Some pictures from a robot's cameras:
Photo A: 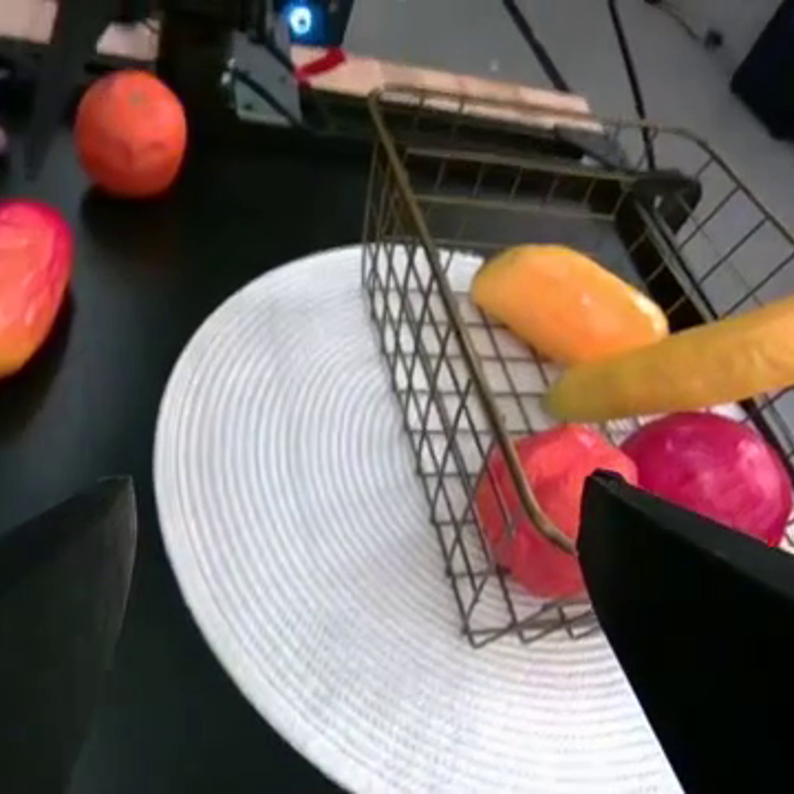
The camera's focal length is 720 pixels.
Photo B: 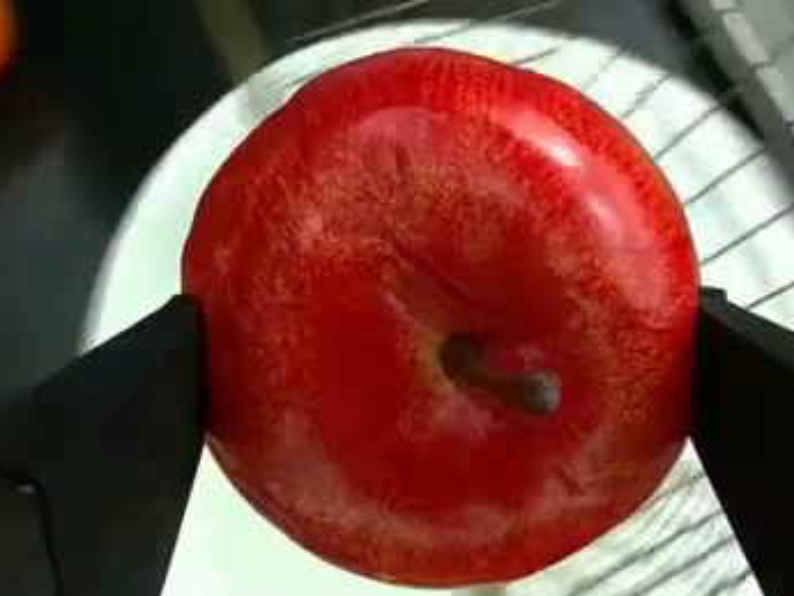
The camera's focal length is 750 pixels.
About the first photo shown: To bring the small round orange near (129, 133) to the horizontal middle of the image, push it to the right.
